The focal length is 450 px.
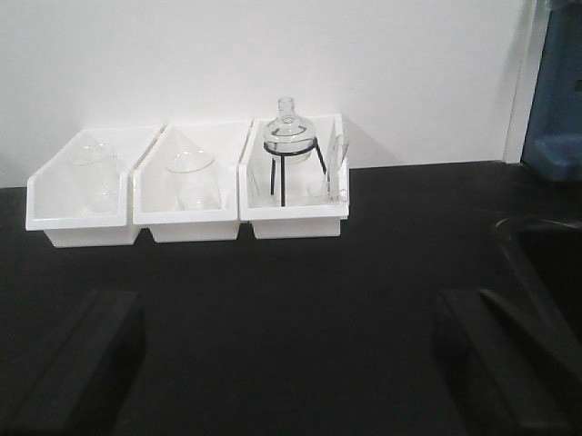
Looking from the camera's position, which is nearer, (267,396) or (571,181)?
(267,396)

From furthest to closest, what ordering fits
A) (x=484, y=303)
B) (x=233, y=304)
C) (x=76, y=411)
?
1. (x=233, y=304)
2. (x=484, y=303)
3. (x=76, y=411)

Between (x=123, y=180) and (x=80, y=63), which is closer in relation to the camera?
(x=123, y=180)

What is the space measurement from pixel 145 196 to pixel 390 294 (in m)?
0.371

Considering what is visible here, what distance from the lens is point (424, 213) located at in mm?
695

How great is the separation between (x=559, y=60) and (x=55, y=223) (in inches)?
30.80

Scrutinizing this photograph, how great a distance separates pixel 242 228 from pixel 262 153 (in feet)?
0.436

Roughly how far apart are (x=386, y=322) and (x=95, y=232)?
0.442 meters

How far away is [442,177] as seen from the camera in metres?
0.776

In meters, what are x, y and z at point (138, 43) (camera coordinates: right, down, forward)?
(-0.246, -0.259, 0.733)

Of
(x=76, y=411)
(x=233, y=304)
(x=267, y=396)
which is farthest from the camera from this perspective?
(x=233, y=304)

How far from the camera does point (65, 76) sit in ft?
2.526

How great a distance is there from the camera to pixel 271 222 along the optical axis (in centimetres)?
65.0

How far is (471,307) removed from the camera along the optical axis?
0.102m

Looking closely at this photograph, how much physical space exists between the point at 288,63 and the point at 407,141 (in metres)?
0.251

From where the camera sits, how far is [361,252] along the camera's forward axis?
629 mm

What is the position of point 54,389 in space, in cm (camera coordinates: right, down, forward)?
(-4.1, 3.2, 7.9)

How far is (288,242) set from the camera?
0.661 metres

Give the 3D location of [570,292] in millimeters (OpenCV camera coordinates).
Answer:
(331, 106, 537)

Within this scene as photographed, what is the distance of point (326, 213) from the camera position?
2.024 ft

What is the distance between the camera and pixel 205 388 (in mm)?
472

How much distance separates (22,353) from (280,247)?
0.343m
